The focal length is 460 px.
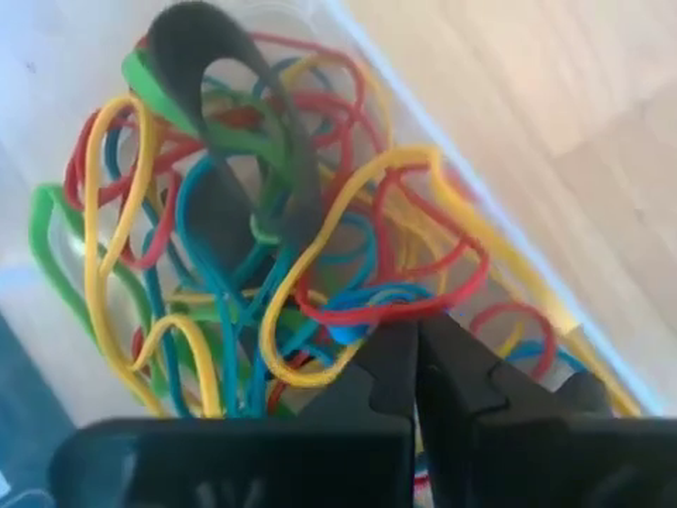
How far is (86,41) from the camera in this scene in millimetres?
146

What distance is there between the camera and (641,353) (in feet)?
0.362

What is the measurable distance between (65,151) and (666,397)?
19.0cm

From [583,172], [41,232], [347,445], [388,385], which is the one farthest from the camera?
[41,232]

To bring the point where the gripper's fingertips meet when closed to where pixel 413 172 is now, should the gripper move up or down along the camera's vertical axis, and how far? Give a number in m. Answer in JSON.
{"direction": "up", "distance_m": 0.039}

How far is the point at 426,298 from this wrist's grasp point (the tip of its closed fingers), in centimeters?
0.9

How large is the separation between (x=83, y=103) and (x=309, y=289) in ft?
0.320

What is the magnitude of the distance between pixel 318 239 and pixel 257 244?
16 mm

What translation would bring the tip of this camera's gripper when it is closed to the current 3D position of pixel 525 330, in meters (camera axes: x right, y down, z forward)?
(0.031, 0.001, 0.008)

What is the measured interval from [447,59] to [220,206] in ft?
0.227

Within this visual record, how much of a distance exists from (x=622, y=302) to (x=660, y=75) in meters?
0.055

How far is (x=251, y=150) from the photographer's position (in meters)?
0.114

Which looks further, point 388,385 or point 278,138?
point 278,138

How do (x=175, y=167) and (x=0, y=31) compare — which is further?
(x=0, y=31)

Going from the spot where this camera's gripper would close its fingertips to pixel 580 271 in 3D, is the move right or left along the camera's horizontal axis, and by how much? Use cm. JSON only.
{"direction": "right", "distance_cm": 4.3}

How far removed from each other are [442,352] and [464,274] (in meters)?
0.043

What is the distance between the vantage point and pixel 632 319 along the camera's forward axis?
0.361 ft

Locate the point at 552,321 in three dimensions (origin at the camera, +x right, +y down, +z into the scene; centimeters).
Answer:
(5.5, 1.7, 11.4)

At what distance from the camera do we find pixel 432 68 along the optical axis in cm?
11.7

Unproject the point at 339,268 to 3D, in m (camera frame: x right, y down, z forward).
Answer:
(0.000, 0.004, 0.117)

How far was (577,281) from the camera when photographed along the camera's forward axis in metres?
0.113

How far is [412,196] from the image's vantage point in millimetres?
115

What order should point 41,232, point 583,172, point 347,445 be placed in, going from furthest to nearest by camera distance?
point 41,232, point 583,172, point 347,445

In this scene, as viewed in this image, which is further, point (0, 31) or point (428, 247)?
point (0, 31)

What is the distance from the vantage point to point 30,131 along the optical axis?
157 mm

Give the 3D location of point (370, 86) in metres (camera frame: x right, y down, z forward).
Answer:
(0.009, -0.044, 0.121)

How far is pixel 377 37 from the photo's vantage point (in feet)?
0.393
